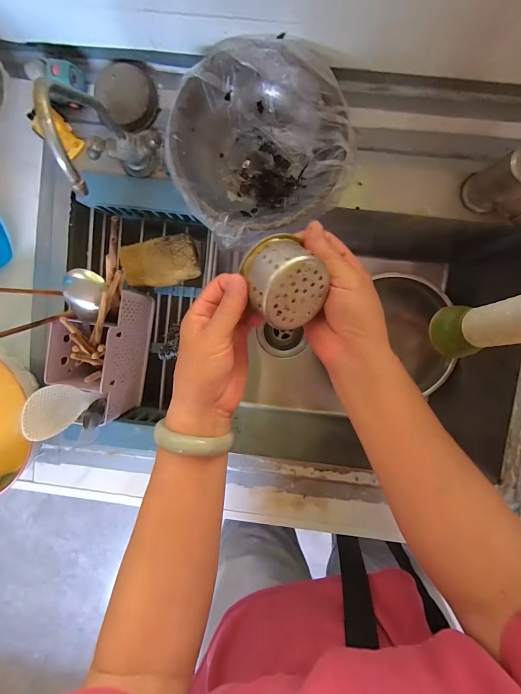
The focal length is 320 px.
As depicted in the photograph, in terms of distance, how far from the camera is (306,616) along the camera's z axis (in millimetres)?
358

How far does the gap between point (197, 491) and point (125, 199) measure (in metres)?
0.393

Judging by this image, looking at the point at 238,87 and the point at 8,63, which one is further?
the point at 8,63

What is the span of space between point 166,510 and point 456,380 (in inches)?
19.46

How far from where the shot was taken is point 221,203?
39.5cm

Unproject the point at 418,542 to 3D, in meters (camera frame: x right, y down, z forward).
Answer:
(0.137, 0.169, 0.282)

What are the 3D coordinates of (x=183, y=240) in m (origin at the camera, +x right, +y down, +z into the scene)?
(-0.113, -0.156, 0.475)

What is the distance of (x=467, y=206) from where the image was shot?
0.415 meters

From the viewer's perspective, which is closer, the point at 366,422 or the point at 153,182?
the point at 366,422

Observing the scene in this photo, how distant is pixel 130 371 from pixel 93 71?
0.405m

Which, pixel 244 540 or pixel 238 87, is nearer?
pixel 238 87

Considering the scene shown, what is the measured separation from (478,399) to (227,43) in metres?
0.573

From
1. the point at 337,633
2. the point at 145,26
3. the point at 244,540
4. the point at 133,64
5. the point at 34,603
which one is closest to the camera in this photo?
the point at 337,633

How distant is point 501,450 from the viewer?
0.445m

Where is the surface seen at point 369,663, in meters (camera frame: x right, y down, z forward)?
(0.079, 0.229, 0.235)

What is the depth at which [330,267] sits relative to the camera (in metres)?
0.270

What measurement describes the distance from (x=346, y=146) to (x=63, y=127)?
354mm

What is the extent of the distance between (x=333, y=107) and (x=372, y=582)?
1.809 ft

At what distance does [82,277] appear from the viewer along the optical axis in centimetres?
37.7

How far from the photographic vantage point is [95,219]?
1.568ft

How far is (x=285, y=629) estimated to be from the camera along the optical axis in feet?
1.156

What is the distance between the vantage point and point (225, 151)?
1.394ft

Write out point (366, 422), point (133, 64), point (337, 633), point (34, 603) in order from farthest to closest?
point (34, 603), point (133, 64), point (337, 633), point (366, 422)
